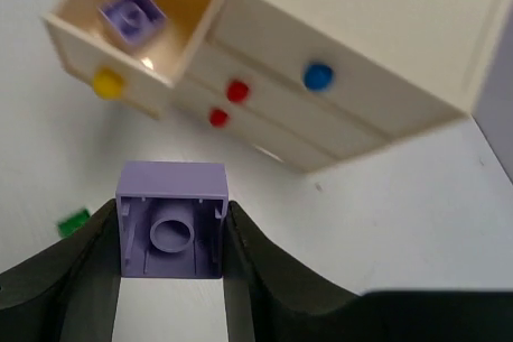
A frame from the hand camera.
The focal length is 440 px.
Suppose a person claims the blue knob at (318, 79) is closer to the lens than the pale purple lego at (171, 204). Is that person right or wrong?

wrong

From the viewpoint of someone looking back toward the camera, is the yellow knob at (109, 84) right of the red knob at (239, 90)?

yes

In a horizontally flipped copy of this photo, which side of the blue knob at (318, 79) would the yellow knob at (109, 84) be on: left or right?

right

Reading the photo left to right like a line of English text, do you come to the pale purple lego at (171, 204) before or after the photo's centre?

before

With left and right reversed by mistake, which of the blue knob at (318, 79) or the pale purple lego at (171, 204) would be picked as 'the one on the left'?

the blue knob

